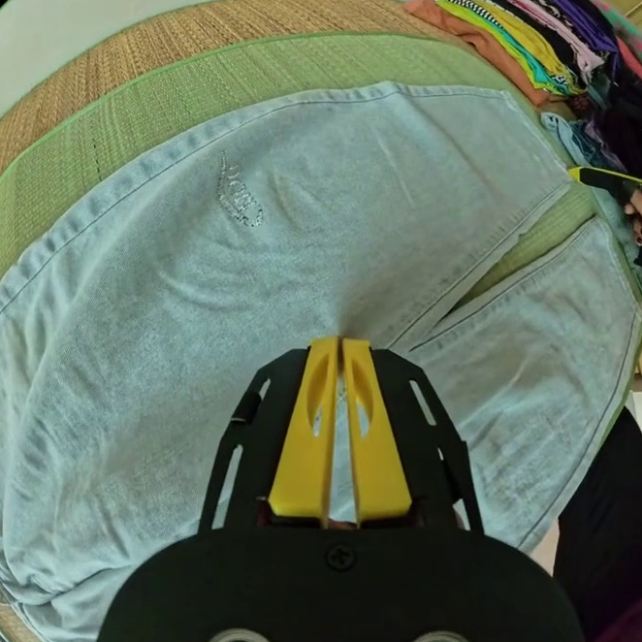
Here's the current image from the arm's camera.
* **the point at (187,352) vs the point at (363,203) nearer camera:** The point at (187,352)
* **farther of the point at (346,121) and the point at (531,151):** The point at (531,151)
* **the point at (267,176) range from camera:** 28.1 centimetres
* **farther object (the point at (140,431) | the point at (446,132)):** The point at (446,132)
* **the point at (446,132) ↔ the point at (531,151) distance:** 25.5 centimetres
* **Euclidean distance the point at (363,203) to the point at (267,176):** 11.1 centimetres
